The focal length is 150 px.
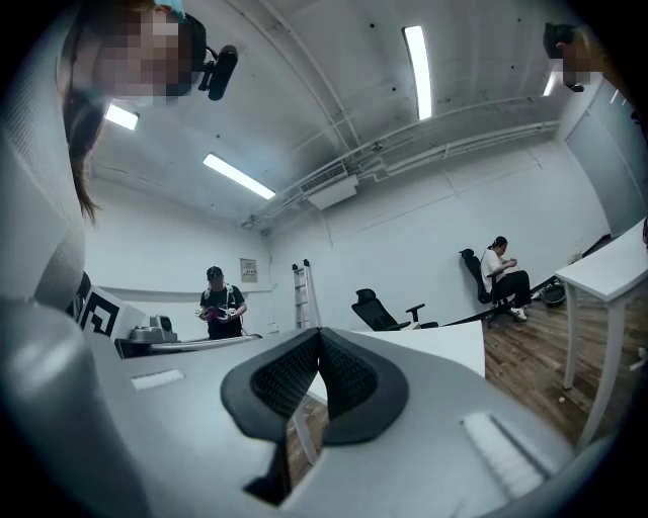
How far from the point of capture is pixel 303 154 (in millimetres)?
2330

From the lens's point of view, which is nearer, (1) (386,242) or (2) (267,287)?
(1) (386,242)

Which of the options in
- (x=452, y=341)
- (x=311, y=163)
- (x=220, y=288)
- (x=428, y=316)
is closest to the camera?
(x=452, y=341)

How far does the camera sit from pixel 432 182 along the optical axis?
2.25 metres

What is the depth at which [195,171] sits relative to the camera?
1892 mm

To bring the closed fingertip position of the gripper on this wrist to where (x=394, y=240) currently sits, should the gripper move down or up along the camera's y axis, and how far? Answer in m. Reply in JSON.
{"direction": "up", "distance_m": 0.288}

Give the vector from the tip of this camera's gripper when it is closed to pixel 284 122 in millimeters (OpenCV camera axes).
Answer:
(-520, -1904, 1624)

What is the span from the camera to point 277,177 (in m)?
2.66

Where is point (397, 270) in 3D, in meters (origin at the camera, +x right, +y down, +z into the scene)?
(1.263, 0.279, 2.373)

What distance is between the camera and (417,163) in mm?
2033

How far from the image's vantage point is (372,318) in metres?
1.55

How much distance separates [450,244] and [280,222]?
11.678 ft

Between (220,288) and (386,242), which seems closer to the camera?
(220,288)

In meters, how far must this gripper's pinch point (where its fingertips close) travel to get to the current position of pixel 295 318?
3.03

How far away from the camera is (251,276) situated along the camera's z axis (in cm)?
315.1

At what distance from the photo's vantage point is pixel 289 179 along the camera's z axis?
2773 millimetres

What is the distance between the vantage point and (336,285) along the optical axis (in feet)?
9.30

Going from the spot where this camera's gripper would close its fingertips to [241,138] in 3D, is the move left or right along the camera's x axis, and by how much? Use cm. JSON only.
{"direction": "left", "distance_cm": 115.0}

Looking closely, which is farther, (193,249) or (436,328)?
(193,249)

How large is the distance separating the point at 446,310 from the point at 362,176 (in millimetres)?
2543

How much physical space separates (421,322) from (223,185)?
412.2cm

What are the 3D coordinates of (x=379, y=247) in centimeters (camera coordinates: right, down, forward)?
(101.8, -11.5, 258.7)

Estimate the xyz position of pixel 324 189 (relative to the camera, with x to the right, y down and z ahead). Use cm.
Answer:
(5.4, -111.2, 252.2)

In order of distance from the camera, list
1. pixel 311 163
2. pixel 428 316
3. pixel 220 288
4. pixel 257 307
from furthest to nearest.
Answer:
pixel 257 307 → pixel 311 163 → pixel 428 316 → pixel 220 288

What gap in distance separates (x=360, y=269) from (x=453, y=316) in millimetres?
1709

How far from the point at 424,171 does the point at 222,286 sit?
369.3 centimetres

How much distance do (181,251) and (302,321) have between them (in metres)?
2.52
